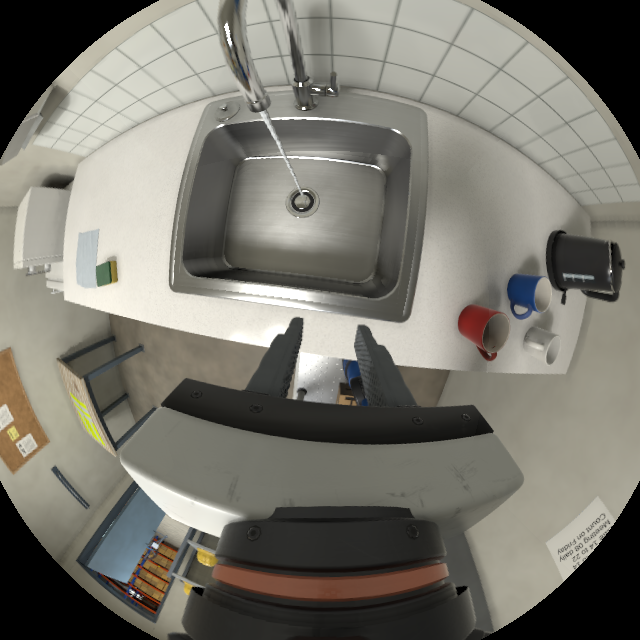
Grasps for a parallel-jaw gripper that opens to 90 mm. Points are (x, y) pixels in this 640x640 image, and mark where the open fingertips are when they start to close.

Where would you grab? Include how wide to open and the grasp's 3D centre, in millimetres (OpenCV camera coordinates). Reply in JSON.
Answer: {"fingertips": [[478, 349], [495, 307]], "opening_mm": 90, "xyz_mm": [325, 18, 332]}

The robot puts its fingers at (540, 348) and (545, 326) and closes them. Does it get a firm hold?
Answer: No

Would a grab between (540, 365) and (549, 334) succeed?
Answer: No

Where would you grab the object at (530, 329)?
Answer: [[535, 361], [546, 328]]

